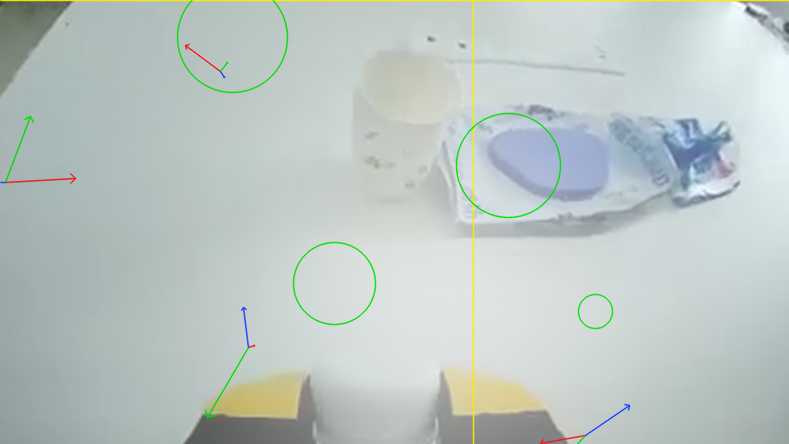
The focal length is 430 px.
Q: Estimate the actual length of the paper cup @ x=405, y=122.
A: The physical length of the paper cup @ x=405, y=122 comes to roughly 9.8 cm.
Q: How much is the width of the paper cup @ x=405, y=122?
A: The real-world width of the paper cup @ x=405, y=122 is close to 5.3 cm.
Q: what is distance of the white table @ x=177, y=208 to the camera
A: The white table @ x=177, y=208 has a depth from the camera of 27.1 cm.
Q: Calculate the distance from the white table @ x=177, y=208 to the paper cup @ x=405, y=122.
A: distance from the white table @ x=177, y=208 to the paper cup @ x=405, y=122 is roughly 16.3 cm
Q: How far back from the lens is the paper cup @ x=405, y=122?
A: The camera sees the paper cup @ x=405, y=122 at a depth of 23.3 cm.
